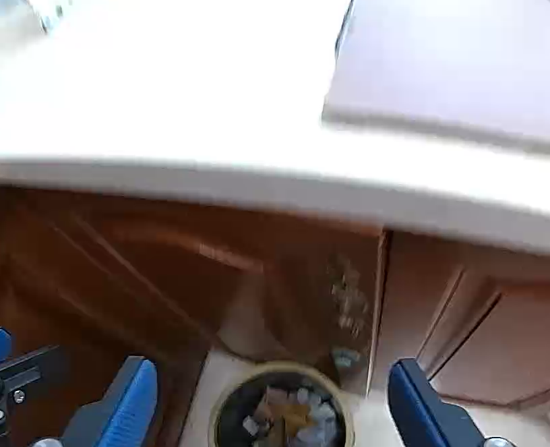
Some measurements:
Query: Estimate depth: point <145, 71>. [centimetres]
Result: 32.0 cm
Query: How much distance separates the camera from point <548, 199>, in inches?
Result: 8.1 in
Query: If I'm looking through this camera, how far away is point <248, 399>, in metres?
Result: 0.805 m
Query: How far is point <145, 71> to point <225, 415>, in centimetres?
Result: 64.1 cm
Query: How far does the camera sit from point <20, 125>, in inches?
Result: 13.1 in
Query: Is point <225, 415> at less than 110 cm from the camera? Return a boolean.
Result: True
